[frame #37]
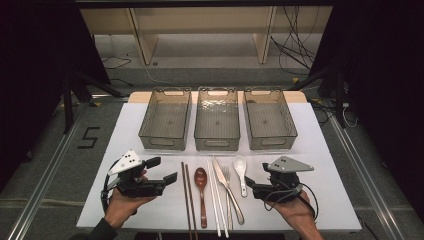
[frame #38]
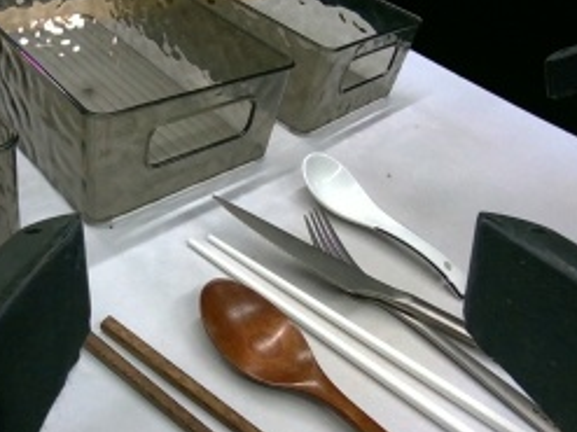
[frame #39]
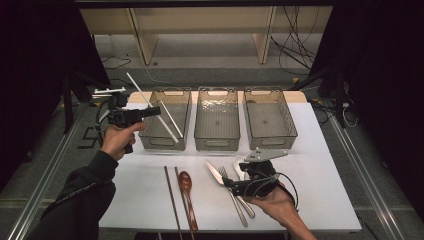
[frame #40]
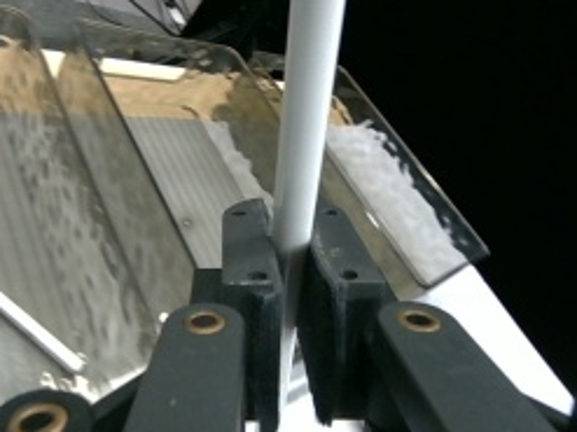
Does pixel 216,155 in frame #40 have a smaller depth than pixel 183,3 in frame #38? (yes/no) no
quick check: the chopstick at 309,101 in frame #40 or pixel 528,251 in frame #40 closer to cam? chopstick at 309,101 in frame #40
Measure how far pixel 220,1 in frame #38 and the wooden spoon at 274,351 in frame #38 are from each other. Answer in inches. 12
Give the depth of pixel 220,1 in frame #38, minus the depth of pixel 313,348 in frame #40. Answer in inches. 12
